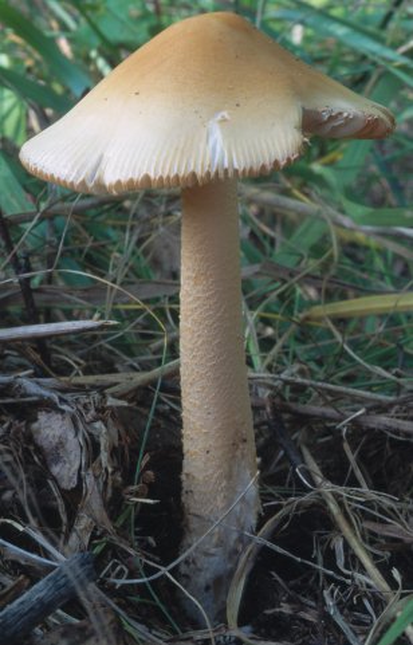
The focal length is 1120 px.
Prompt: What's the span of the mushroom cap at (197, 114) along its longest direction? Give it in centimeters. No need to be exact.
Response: Estimated 8 centimeters.

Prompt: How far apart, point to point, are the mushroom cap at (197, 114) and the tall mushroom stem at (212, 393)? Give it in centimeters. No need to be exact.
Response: Looks like 7 centimeters.

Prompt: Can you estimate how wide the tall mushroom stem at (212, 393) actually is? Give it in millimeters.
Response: 16 millimeters

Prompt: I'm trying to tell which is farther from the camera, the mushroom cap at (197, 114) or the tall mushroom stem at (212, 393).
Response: Farther: the tall mushroom stem

